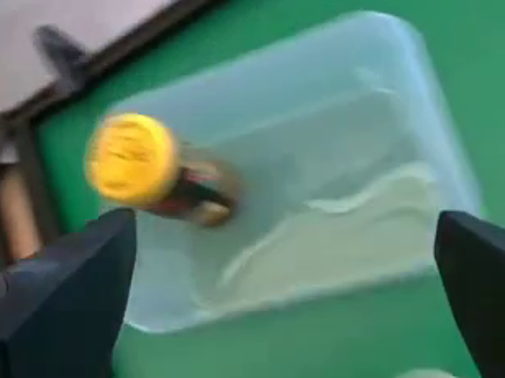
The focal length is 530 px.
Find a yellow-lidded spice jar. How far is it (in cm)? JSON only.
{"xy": [153, 174], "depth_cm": 28.3}
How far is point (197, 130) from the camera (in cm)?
39.7
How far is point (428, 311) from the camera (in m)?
0.308
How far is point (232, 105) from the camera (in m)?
0.386
